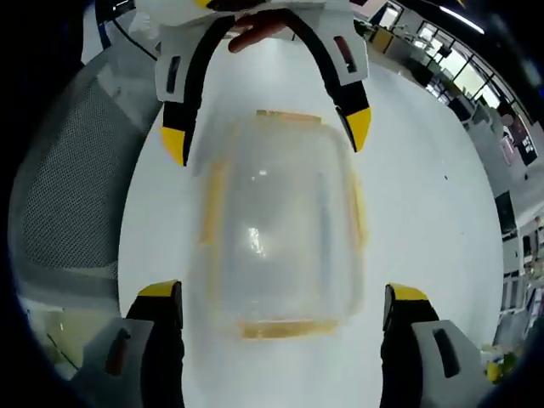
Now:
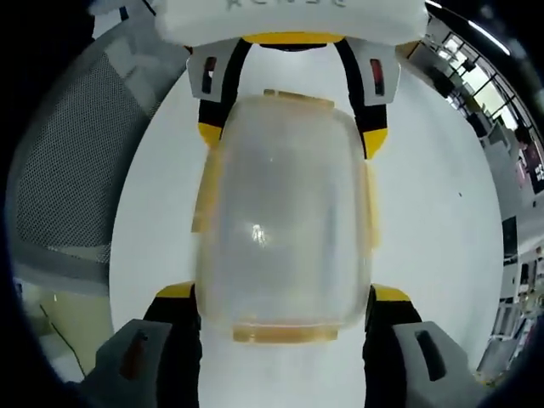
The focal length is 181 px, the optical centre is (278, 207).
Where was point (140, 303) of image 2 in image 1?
hidden
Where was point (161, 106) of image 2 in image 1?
[153, 126]
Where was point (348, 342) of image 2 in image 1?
[351, 335]
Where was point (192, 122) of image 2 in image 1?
hidden
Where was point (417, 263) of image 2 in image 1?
[410, 250]
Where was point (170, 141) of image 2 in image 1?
[166, 160]
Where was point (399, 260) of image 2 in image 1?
[390, 249]
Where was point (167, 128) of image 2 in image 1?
[161, 148]
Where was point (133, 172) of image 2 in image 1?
[133, 191]
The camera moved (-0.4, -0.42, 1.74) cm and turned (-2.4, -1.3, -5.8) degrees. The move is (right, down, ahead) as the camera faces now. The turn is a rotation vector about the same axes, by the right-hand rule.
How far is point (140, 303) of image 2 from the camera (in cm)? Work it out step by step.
In image 1: hidden, so can't triangulate
Estimated depth ≈ 13.1 cm
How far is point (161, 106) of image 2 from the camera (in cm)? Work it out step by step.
In image 1: (153, 126)
Lens distortion: too large to triangulate
Estimated depth ≈ 19.6 cm
